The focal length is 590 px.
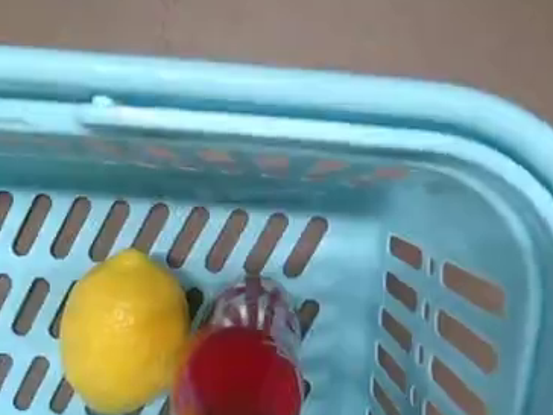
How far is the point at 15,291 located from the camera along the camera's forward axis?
32.7 cm

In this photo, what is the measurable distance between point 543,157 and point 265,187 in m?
0.19

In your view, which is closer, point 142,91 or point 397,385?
point 142,91

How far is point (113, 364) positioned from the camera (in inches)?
10.64

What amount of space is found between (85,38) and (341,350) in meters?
0.22

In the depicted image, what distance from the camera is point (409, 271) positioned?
27.1 cm

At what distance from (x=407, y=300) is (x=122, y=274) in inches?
5.32

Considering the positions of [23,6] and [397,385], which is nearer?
[397,385]

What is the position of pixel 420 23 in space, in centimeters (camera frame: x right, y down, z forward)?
(7.4, -9.4, 31.8)

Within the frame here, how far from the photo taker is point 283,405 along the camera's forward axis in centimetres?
19.8

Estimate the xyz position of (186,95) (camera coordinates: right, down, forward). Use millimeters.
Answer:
(-22, -27, 143)

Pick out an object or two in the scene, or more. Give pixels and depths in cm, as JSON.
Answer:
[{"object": "yellow fruit", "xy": [123, 332], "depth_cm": 27.0}, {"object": "blue basket", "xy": [338, 99], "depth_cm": 14.3}, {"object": "red drink bottle", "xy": [240, 383], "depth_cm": 19.6}]

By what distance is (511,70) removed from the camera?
0.32 m

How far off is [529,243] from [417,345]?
0.11 metres

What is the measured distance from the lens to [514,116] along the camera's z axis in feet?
0.47

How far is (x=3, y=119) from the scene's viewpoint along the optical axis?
0.510 feet

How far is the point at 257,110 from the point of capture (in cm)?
14.6

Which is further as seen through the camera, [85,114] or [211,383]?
[211,383]
